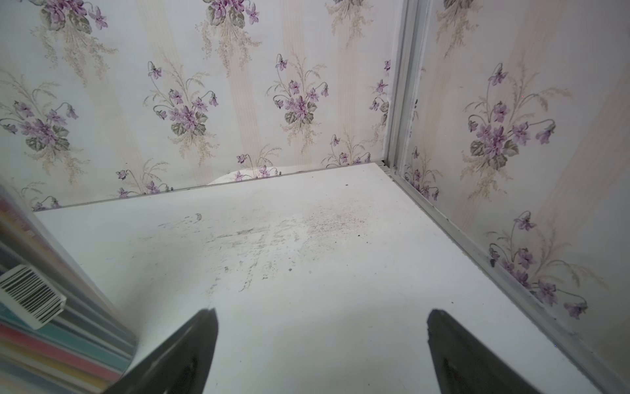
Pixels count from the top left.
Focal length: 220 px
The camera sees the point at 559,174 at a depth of 24.8 cm.
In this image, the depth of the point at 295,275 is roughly 26.4 cm.
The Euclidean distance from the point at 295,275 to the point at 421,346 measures 14.2 cm.
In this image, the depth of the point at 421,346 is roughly 19.7 cm.
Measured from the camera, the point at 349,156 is 54.1 cm away.
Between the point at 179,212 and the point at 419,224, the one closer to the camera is the point at 419,224.
